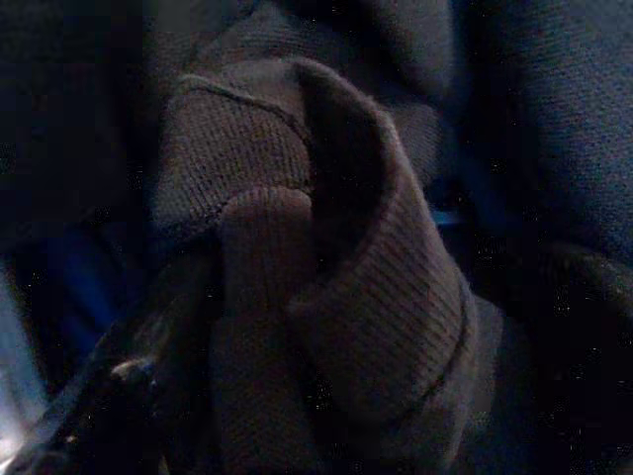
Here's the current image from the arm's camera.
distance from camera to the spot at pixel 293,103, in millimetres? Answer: That's 75 mm.
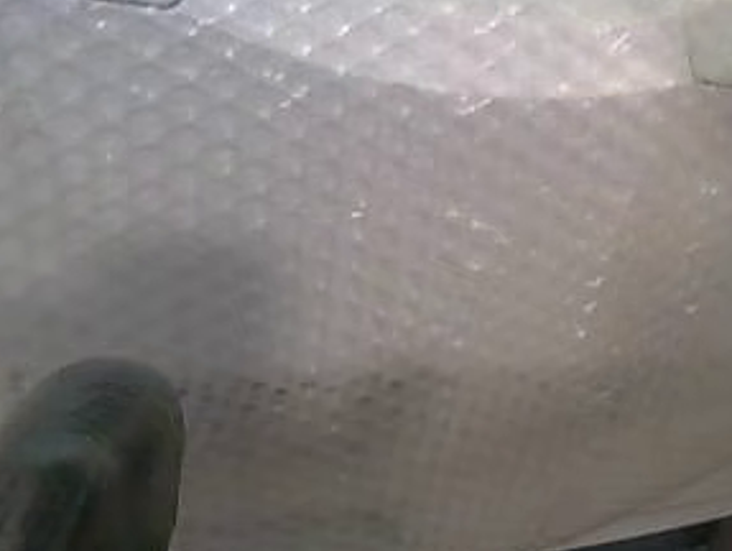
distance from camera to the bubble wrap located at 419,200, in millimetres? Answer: That's 271 mm.
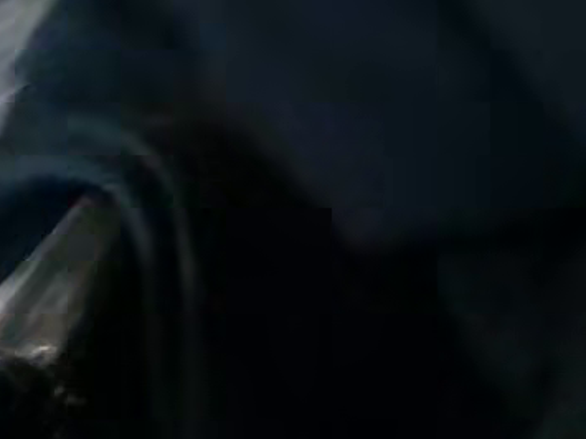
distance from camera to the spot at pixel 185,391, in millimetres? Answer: That's 72 mm.
